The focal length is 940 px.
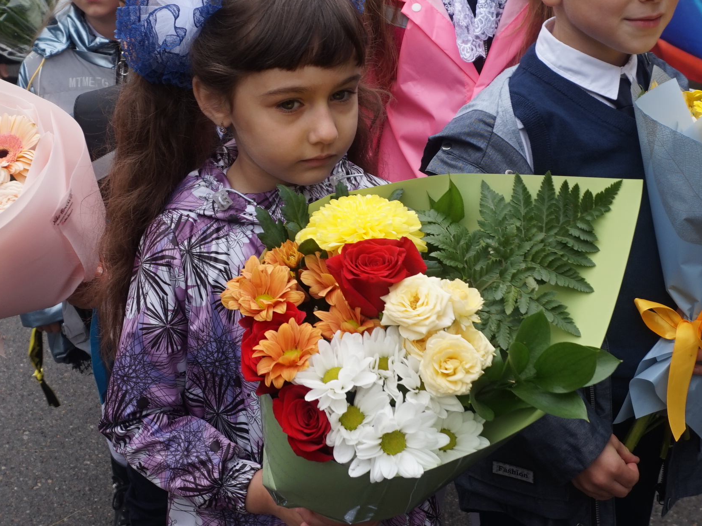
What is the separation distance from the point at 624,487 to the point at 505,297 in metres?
0.55

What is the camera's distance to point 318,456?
121 cm

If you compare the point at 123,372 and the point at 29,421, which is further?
the point at 29,421

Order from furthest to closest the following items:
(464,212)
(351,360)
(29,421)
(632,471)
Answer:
(29,421)
(632,471)
(464,212)
(351,360)

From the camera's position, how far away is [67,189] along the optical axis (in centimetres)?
167

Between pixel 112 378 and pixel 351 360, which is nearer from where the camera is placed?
pixel 351 360

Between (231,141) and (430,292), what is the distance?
730 millimetres

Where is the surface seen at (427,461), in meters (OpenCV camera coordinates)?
(0.09, 0.24, 1.18)

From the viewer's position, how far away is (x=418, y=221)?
1310 millimetres

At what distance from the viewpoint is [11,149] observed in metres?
1.72

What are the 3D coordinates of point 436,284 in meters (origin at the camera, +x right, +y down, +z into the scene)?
(0.10, 0.03, 1.19)

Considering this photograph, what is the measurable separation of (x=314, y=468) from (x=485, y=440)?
225 mm

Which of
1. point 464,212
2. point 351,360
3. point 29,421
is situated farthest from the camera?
point 29,421

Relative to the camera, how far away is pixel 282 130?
1.55 meters

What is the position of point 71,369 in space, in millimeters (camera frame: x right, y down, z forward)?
(-1106, 422, 3646)

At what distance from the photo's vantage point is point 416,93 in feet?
7.37

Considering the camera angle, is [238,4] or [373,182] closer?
[238,4]

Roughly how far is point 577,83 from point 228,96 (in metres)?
0.63

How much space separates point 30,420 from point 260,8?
2295 mm

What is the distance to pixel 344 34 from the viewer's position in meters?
1.56

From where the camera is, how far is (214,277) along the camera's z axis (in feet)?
5.24

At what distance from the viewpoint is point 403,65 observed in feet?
7.42

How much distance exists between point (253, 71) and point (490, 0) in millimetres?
916
